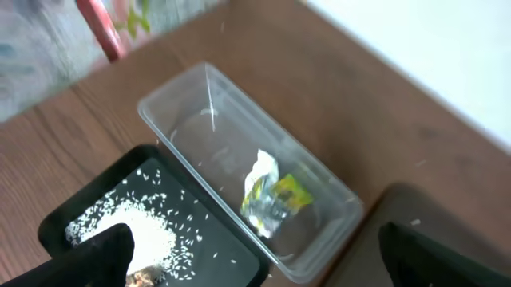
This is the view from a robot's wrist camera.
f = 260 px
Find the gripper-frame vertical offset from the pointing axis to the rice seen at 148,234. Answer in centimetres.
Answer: Move the gripper 21.4 cm down.
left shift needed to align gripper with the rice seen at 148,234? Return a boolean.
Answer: True
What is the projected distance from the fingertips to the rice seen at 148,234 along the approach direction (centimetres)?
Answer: 21.0 cm ahead.
